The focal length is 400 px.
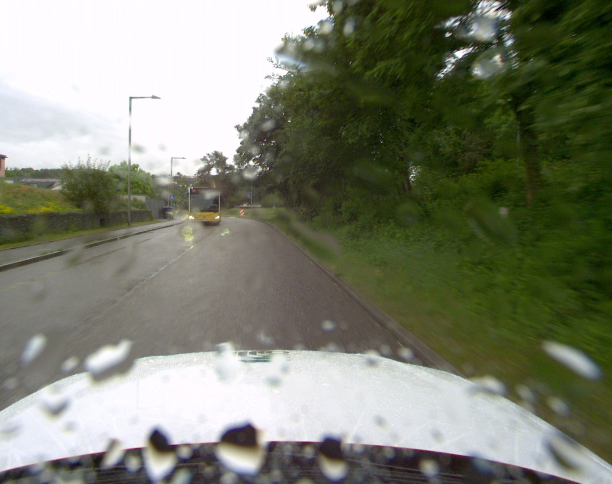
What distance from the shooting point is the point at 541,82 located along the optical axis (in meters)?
5.21

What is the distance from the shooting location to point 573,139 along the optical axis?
4.14m

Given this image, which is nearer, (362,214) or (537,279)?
(537,279)

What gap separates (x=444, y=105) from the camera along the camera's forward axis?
887cm

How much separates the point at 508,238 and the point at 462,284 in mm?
2325

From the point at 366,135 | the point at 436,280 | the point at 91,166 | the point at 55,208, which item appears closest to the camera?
the point at 436,280

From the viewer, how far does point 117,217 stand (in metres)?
24.1

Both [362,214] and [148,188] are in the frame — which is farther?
[148,188]

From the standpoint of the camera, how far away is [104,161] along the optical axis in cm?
2064

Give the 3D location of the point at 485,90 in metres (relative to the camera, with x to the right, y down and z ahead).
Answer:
(2.27, -1.94, 5.30)

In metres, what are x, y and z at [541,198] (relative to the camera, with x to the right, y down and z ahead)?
(5.02, -0.98, 9.41)

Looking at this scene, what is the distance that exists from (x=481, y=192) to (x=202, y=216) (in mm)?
21679

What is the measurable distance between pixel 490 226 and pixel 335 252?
3557 mm

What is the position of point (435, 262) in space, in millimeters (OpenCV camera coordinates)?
(2190, 323, 7396)

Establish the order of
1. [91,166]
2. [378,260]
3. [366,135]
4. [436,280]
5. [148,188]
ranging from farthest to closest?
[148,188]
[91,166]
[366,135]
[378,260]
[436,280]

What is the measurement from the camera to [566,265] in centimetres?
568

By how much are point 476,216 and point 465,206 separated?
239 cm

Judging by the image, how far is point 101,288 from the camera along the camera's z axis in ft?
22.7

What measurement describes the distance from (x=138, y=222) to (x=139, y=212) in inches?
93.0

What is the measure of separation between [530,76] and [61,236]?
16.1 m

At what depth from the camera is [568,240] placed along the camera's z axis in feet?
18.7

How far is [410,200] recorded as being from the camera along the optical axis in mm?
14689

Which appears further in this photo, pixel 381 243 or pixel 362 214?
pixel 362 214
